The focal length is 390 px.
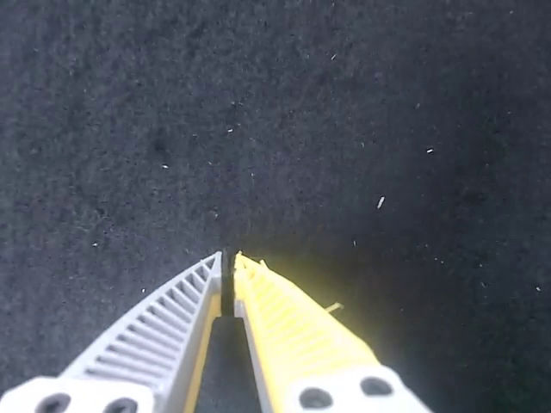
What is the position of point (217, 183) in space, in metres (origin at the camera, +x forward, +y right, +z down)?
(0.136, -0.017, -0.006)

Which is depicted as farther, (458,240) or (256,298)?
(458,240)

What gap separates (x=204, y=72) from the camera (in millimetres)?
138

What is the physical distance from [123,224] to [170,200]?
0.059ft

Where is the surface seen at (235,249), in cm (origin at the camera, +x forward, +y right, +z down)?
(13.5, -1.0, 1.7)

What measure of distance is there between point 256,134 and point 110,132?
0.051 metres

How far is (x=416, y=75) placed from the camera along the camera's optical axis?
0.138m

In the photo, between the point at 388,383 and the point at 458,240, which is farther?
the point at 458,240

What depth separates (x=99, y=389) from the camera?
0.070m

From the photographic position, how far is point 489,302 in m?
0.133

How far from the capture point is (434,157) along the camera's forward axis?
0.450 ft

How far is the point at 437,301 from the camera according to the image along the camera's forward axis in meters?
0.133

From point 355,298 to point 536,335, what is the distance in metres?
0.062

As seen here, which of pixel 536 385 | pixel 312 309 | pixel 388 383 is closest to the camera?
pixel 388 383

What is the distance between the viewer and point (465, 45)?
0.460 feet

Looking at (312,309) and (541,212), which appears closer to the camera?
(312,309)

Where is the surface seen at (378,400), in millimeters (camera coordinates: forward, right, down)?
(71, 20, 36)

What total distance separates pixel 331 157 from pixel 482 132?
53mm

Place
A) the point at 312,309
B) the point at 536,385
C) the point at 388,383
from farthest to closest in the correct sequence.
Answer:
1. the point at 536,385
2. the point at 312,309
3. the point at 388,383

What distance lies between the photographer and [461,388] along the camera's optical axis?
13.1cm

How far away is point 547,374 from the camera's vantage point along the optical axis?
13.1 centimetres

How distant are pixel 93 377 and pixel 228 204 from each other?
0.231ft

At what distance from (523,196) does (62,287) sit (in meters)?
0.162
